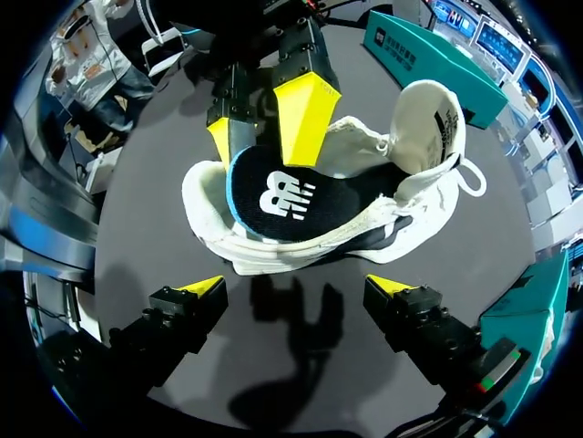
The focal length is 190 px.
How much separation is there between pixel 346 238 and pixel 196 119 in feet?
1.03

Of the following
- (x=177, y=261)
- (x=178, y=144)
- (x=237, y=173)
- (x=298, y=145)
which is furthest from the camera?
(x=178, y=144)

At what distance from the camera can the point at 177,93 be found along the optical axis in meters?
0.32

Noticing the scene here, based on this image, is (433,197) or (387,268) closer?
(433,197)

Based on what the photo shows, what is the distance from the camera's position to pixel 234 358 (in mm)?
157

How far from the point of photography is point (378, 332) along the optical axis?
16.8cm

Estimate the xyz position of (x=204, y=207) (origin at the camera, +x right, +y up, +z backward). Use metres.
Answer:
(-0.049, 0.001, -0.095)

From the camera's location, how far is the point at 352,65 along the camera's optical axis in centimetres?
35.6

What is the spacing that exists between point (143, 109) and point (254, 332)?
0.51 metres

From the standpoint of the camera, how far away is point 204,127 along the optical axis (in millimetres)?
270

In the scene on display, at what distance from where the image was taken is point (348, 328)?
0.17 metres

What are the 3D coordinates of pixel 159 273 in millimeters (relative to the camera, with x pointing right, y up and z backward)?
(-168, -78, -187)

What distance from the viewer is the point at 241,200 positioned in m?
0.10

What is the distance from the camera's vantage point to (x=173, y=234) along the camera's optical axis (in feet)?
0.68

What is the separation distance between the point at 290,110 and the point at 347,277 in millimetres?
174

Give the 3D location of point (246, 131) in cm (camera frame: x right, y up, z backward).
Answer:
(-2.9, 4.7, -10.6)

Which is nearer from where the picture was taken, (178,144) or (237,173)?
(237,173)

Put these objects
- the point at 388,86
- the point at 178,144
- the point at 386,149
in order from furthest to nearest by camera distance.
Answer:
the point at 388,86 → the point at 178,144 → the point at 386,149

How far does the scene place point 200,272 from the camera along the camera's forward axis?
191mm

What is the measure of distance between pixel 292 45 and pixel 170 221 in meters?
0.23

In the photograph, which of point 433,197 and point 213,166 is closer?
point 213,166

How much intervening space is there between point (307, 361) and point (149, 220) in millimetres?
264

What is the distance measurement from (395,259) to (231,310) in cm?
19.2
